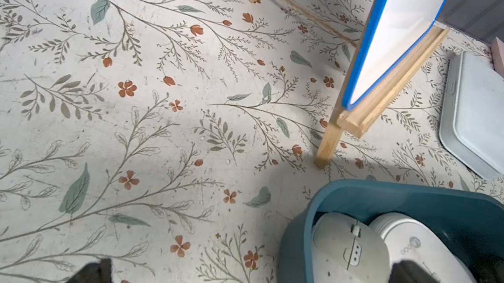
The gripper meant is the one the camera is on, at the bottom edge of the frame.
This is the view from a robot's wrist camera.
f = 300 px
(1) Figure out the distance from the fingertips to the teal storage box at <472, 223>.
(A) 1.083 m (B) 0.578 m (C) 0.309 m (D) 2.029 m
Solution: C
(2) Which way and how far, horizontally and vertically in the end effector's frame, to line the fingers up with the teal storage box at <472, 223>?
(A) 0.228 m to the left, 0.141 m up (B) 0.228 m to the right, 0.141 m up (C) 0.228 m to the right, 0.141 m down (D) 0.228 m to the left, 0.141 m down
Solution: C
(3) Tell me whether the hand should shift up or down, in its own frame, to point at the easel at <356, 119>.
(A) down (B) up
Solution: A
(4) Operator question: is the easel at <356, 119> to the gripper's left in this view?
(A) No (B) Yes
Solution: A
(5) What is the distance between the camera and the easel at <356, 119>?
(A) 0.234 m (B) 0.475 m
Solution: A
